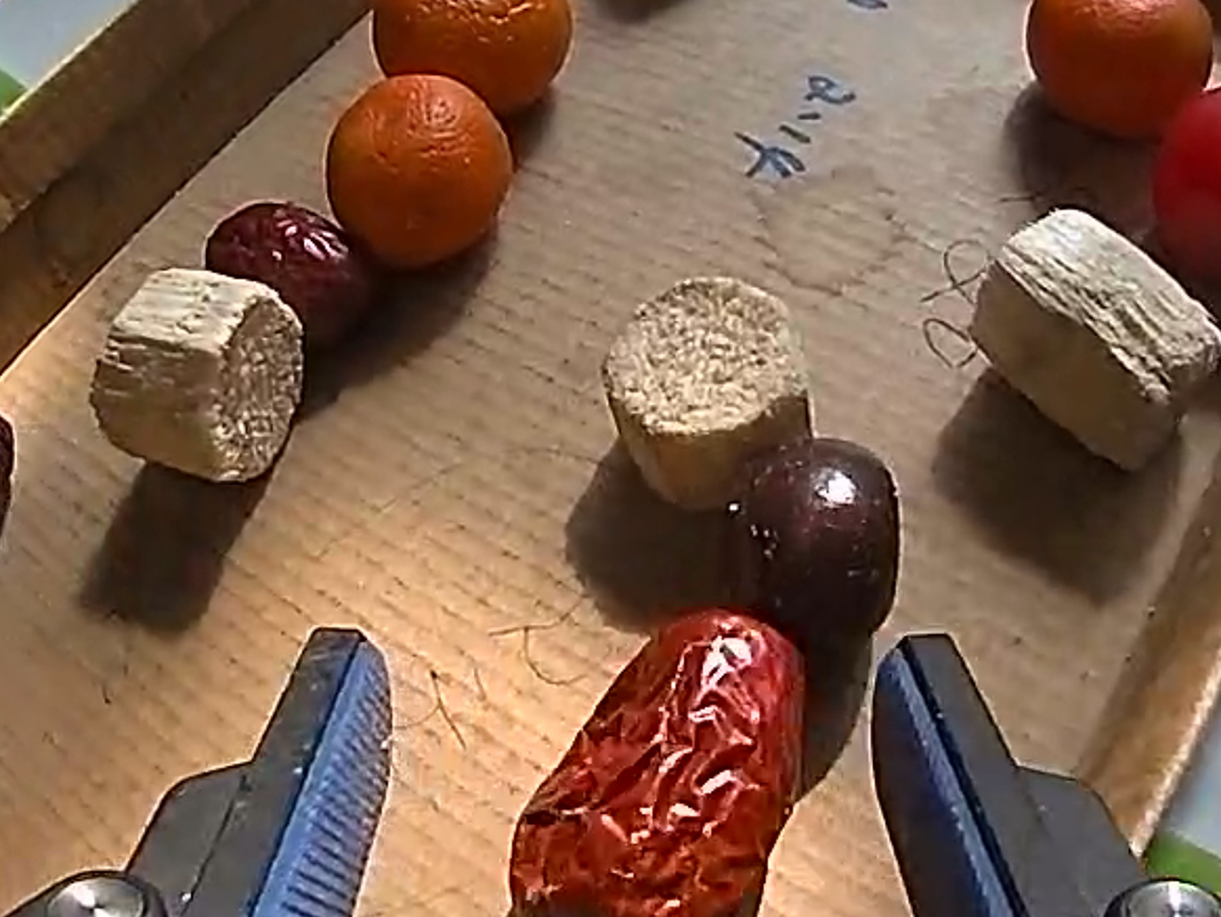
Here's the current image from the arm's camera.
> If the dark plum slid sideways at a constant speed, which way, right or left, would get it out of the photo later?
Left.
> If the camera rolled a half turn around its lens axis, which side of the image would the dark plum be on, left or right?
Left.
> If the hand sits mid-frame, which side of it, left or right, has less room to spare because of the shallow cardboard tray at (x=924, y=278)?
Right.
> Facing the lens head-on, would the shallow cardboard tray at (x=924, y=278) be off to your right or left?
Left.
